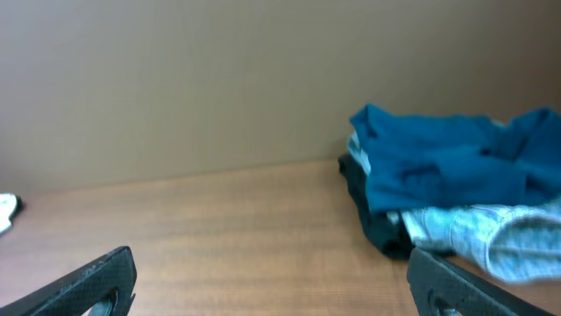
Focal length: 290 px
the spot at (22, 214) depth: 653 millimeters
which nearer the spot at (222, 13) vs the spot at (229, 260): The spot at (229, 260)
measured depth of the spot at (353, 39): 507 millimeters
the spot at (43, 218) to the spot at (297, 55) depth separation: 87 millimeters
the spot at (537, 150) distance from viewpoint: 331 millimeters
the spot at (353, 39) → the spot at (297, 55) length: 104 millimeters
